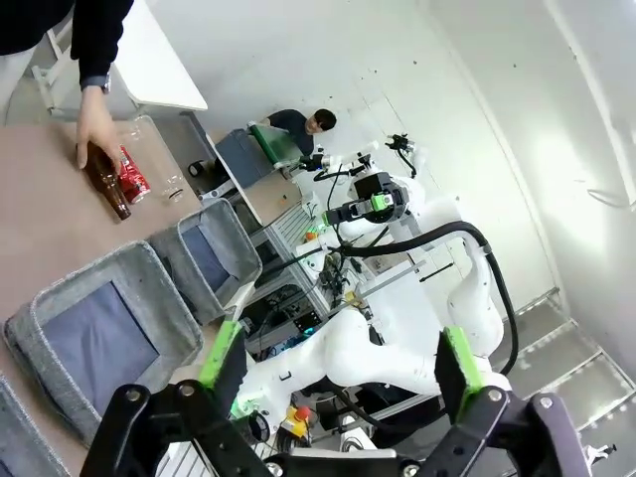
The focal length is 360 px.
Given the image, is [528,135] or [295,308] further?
[528,135]

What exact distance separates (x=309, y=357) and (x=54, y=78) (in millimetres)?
2098

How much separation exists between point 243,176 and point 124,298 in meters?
1.36

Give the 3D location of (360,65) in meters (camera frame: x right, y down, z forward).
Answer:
(0.385, -1.636, 3.015)

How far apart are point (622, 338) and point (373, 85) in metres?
3.19

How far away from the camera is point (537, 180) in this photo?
283.7 cm

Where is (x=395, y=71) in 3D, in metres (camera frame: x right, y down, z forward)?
(0.704, -1.584, 3.001)

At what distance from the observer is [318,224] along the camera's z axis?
2651 millimetres

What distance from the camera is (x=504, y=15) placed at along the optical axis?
6.840 feet

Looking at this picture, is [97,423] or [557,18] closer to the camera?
[97,423]

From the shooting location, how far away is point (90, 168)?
0.61m

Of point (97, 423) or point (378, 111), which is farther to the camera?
point (378, 111)

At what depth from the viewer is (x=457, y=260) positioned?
10.367 ft

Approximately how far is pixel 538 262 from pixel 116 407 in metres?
4.09

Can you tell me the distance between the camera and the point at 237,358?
12.8 cm

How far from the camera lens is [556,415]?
79 millimetres

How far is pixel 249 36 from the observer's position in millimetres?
2808

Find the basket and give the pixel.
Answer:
(204,249)
